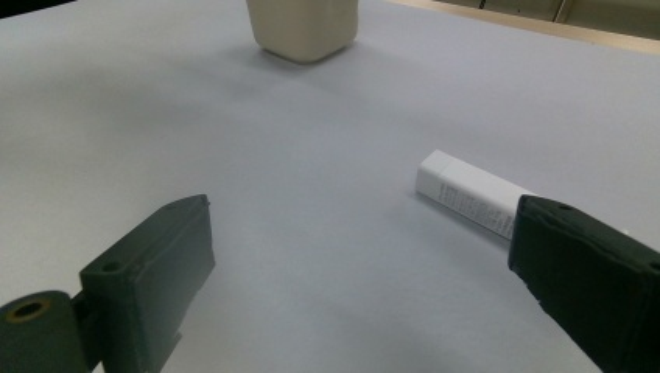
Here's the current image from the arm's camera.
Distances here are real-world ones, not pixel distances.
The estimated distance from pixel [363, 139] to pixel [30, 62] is 33.9 centimeters.
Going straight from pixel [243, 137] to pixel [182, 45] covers 18.0 centimeters.
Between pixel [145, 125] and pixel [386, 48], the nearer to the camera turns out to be pixel [145, 125].
